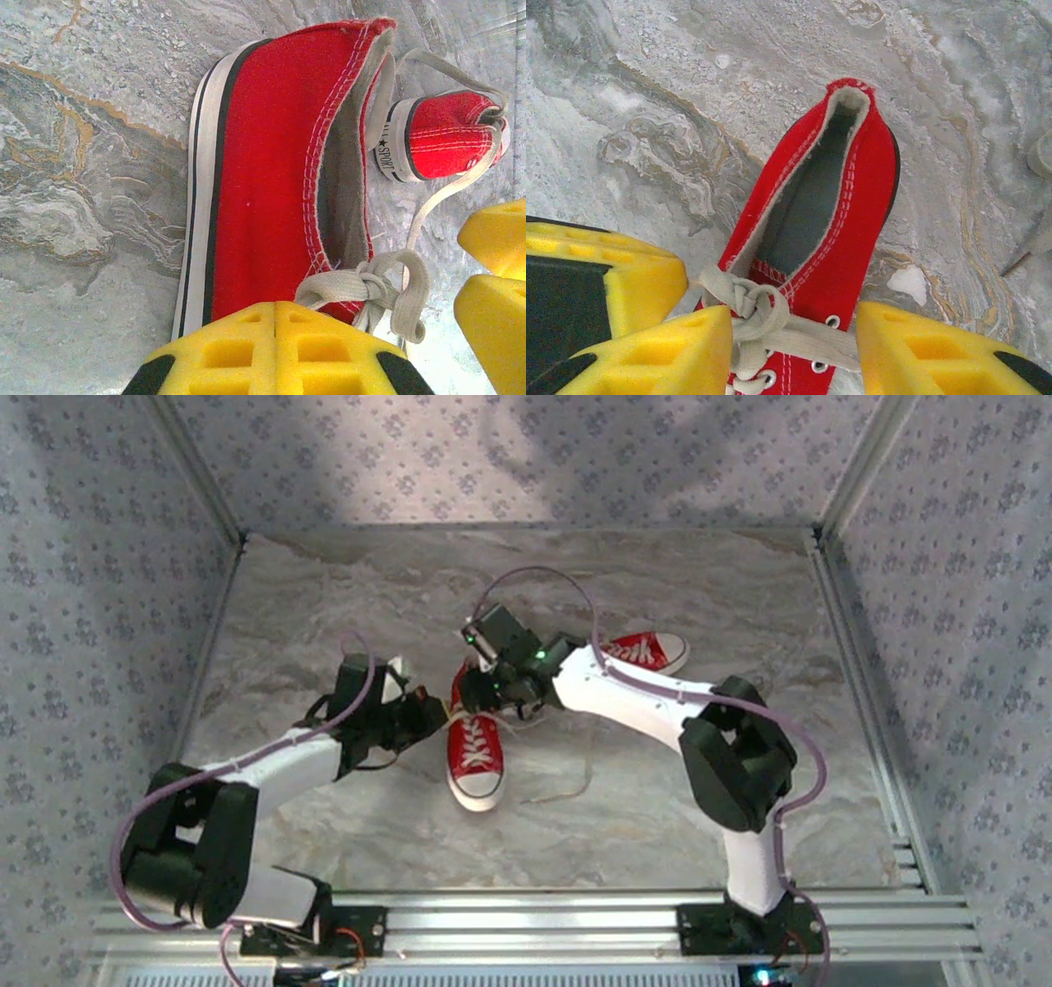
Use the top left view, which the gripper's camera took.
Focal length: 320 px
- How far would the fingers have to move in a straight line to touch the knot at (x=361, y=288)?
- Distance is 1.1 inches.
